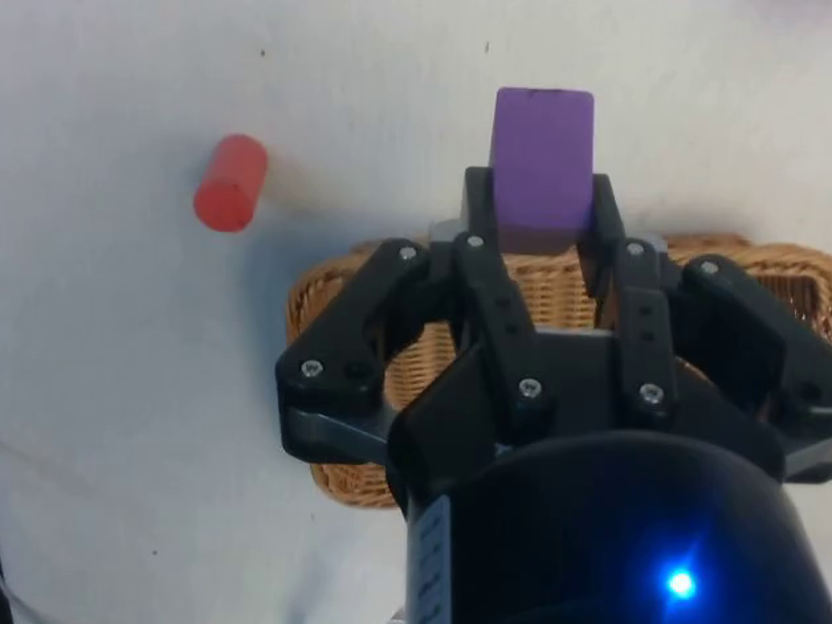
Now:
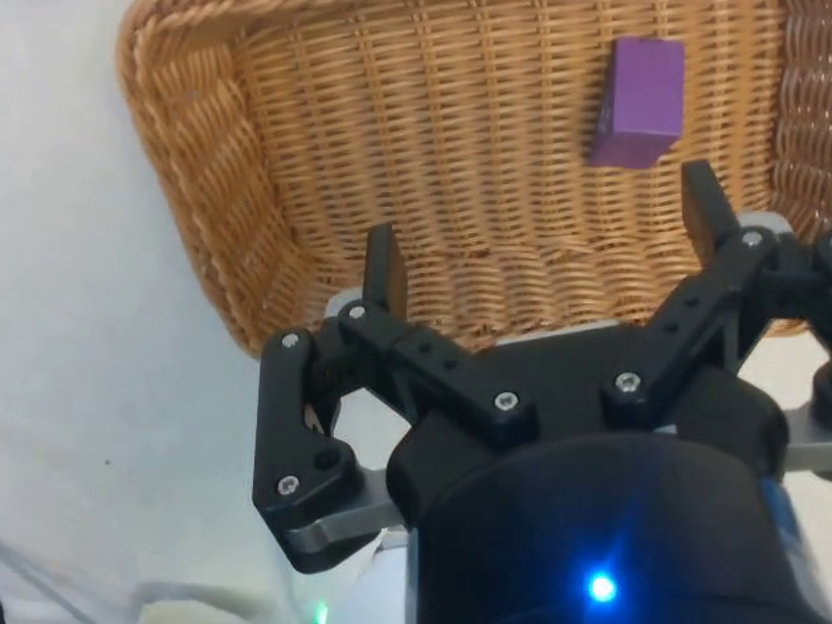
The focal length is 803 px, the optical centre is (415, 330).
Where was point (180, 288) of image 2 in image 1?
[257, 425]
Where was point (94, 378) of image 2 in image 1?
[163, 487]
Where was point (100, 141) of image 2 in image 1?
[221, 319]
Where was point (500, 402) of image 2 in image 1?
moved
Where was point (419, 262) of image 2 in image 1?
hidden
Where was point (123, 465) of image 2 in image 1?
[169, 556]
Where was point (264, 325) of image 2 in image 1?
[339, 472]
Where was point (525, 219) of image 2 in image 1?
hidden
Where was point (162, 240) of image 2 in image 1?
[251, 391]
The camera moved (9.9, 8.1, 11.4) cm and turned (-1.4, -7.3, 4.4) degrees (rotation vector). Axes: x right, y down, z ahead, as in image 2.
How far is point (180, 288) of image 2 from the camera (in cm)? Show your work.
Same point in image 1: (257, 425)
Lens distortion: small
Without the rotation = (257, 425) rotated by (1.4, 7.3, -4.4) degrees = (368, 412)
Disparity in x = 368 - 180 = 188 px
Pixels from centre = 368 - 415 = -47 px
Depth = (focal length * move right - pixels from centre * move ahead) / disparity = (803 * 9.9 - (-47) * 11.4) / 188 = (7949.7 - (-535.8)) / 188 = 8485.5 / 188 = 45.1 cm
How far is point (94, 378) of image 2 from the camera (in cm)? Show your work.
Same point in image 1: (163, 487)
Lens distortion: small
Without the rotation = (163, 487) rotated by (1.4, 7.3, -4.4) degrees = (284, 477)
Disparity in x = 284 - 94 = 190 px
Pixels from centre = 284 - 415 = -131 px
Depth = (focal length * move right - pixels from centre * move ahead) / disparity = (803 * 9.9 - (-131) * 11.4) / 190 = (7949.7 - (-1493.4)) / 190 = 9443.1 / 190 = 49.7 cm
